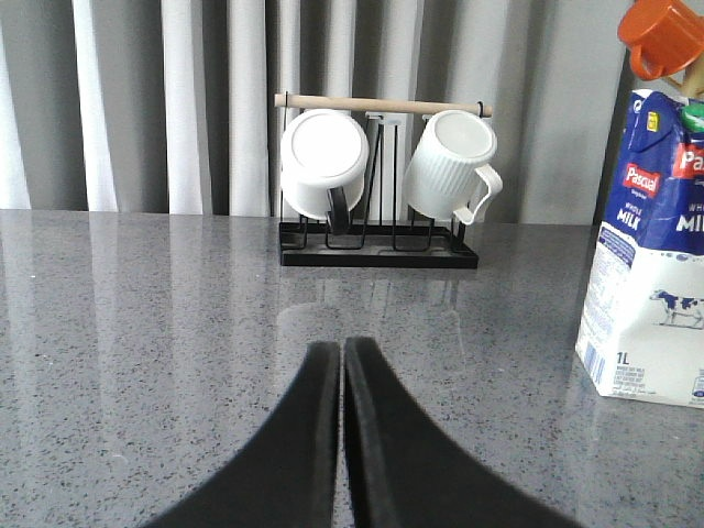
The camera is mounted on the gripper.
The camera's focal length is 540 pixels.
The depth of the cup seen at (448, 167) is 55.4 cm.
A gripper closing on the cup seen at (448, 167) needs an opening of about 9.8 cm.
